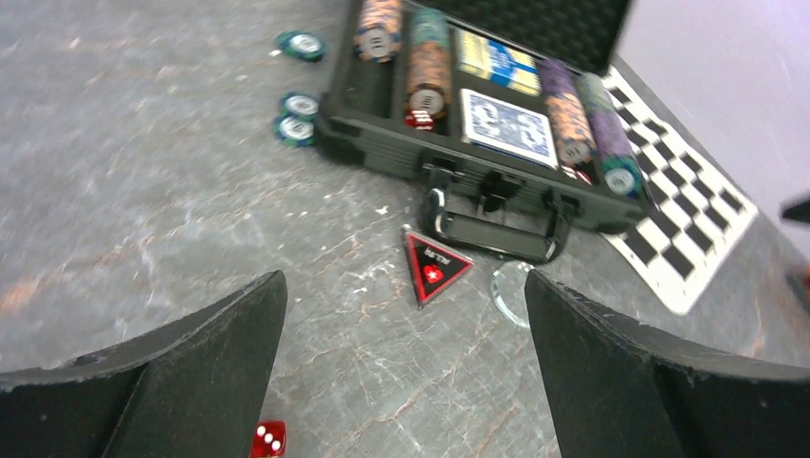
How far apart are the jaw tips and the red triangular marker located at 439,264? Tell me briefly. Around 17.8 centimetres, I'd say.
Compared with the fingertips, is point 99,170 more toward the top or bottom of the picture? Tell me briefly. Point 99,170 is closer to the top edge than the fingertips.
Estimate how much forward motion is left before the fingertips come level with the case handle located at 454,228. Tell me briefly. Looks like 13.3 centimetres.
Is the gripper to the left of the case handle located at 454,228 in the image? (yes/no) Yes.
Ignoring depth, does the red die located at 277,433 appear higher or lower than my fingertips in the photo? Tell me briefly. In the photo, the red die located at 277,433 appears lower than the fingertips.
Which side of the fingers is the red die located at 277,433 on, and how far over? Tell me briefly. It's 6.8 centimetres left.
